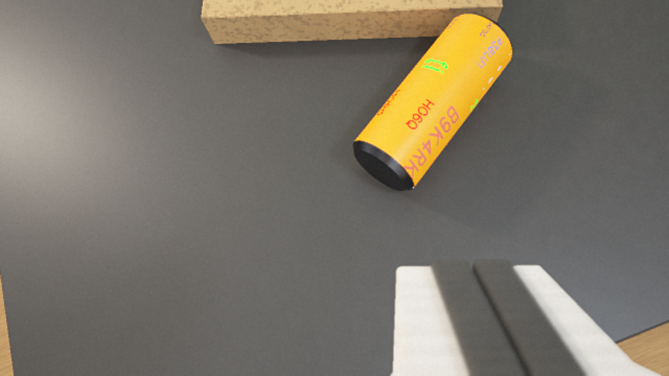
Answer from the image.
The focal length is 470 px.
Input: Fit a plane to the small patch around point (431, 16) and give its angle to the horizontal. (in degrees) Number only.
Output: 90
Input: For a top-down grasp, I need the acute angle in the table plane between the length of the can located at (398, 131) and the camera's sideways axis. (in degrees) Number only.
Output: 52
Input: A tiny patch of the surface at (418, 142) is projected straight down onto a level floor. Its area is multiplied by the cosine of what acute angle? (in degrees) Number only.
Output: 32
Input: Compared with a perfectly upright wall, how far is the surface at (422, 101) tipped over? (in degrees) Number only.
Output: 90
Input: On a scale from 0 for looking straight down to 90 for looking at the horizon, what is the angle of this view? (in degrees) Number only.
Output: 19
